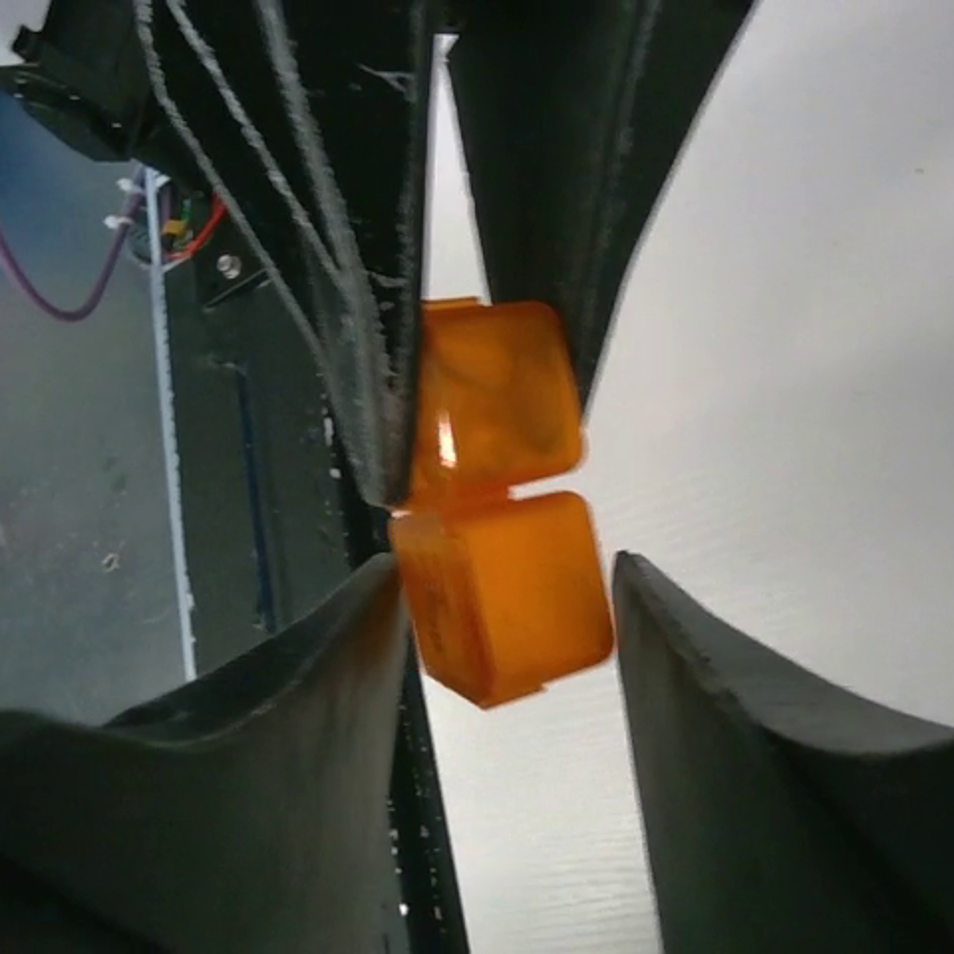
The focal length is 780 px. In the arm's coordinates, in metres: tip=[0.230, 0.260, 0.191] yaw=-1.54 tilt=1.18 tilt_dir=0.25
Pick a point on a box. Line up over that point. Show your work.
Box: pixel (507, 587)
Spot straight below the gripper: (509, 570)
Error right in the image ≈ 0.019 m
Error up in the image ≈ -0.008 m
Image right, in the arm's axes = (cos(yaw), sin(yaw)) = (cos(-1.54), sin(-1.54)) = (0.031, -1.000)
Image up, in the arm's axes = (-sin(yaw), cos(yaw)) = (1.000, 0.031)
Move = error right * image right + error up * image up = 0.019 * (0.031, -1.000) + (-0.008) * (1.000, 0.031) = (-0.007, -0.019) m
Goal = tip + move = (0.230, 0.260) + (-0.007, -0.019) = (0.223, 0.241) m
Distance to move = sqrt((-0.007)^2 + (-0.019)^2) = 0.02025 m
Lined up to begin with (within 0.02 m)? 0.02025 >= 0.02, so no
